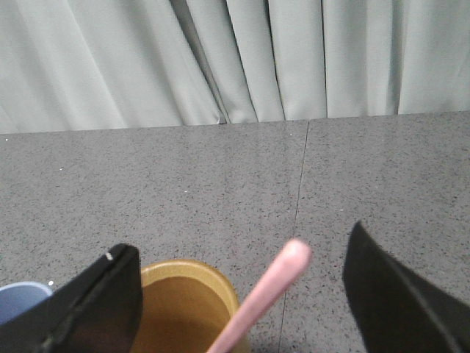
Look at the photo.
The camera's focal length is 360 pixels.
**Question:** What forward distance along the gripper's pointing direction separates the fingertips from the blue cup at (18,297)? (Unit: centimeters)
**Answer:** Something like 10.9 cm.

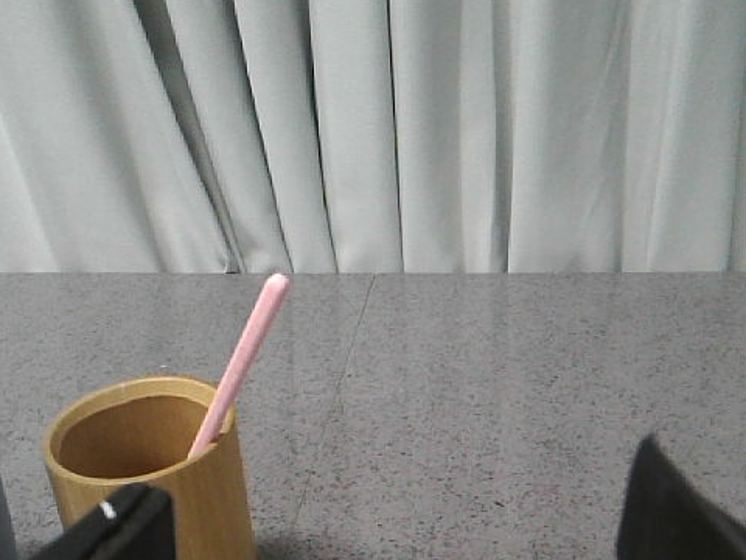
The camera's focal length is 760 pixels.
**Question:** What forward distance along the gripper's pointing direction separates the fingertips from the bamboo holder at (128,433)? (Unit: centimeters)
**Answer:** Something like 23.0 cm.

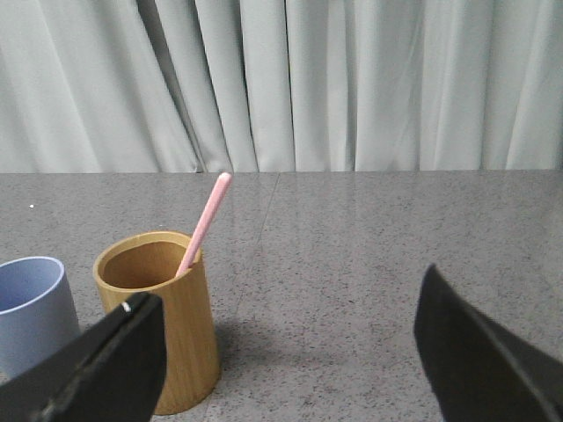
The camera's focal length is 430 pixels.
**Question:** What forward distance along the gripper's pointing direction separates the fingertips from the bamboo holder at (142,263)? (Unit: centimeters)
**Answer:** Something like 23.2 cm.

